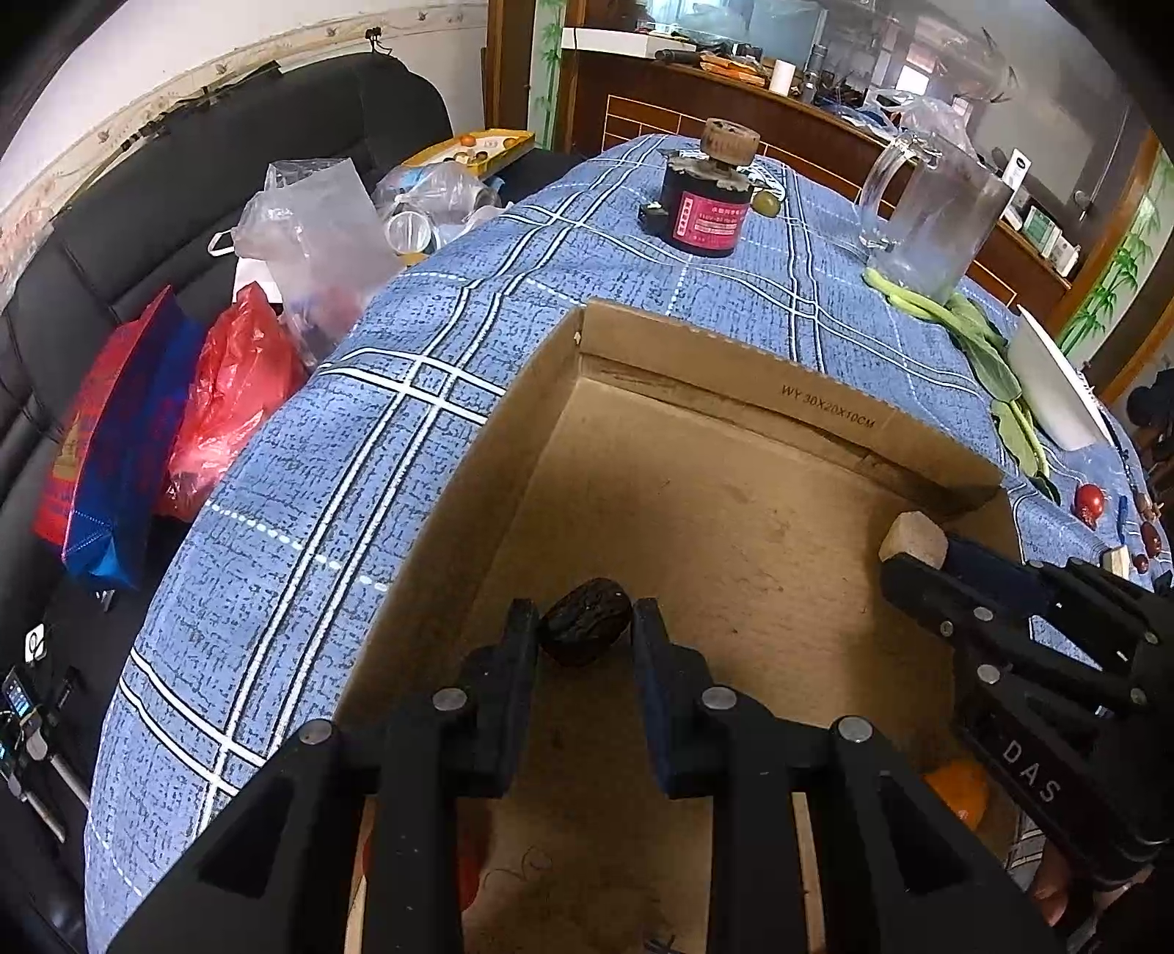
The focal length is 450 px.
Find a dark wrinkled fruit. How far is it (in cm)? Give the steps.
Location: (585, 621)
Edges: (549, 657), (620, 586)
Span in the image = sqrt((620 - 549)^2 + (657 - 586)^2) = 100 px
Actual span ≈ 2.8 cm
Distance from the camera = focal length * actual span / span in the image = 450 * 2.8 / 100 = 12.6 cm
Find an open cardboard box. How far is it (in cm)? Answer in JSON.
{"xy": [734, 507], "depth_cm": 15.7}
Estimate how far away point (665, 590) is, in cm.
13.9
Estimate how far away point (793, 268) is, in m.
0.263
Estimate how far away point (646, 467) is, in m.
0.162
